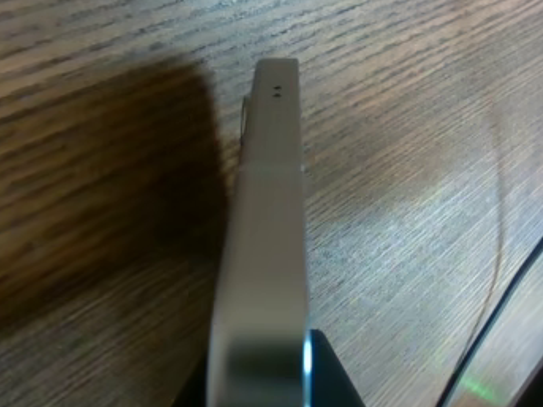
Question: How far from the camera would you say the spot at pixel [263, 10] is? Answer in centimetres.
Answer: 10.0 centimeters

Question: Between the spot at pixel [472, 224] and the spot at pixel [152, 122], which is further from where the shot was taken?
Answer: The spot at pixel [472, 224]

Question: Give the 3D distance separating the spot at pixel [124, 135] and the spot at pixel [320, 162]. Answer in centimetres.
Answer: 5.5 centimeters

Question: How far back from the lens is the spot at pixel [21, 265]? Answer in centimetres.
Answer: 8.5 centimeters

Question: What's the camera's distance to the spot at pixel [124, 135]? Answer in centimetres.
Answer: 9.0 centimeters

